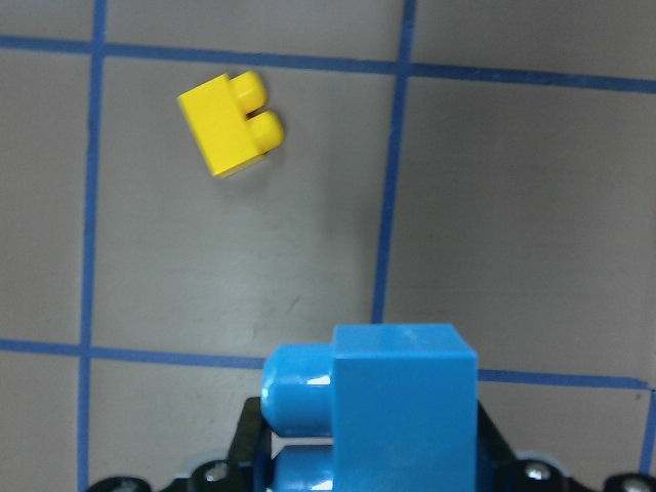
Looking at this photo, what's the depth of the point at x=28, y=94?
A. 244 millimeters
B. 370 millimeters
B
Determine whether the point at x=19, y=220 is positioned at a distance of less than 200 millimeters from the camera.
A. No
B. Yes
A
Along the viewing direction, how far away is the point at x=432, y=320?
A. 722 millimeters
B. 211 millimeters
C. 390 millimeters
C
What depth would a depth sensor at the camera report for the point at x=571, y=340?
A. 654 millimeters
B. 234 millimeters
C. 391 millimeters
C
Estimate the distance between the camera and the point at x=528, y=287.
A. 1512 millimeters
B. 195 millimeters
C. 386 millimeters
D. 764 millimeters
C
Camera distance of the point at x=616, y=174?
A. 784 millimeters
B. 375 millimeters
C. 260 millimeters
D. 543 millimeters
B
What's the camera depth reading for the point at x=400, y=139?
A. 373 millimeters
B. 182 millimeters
A
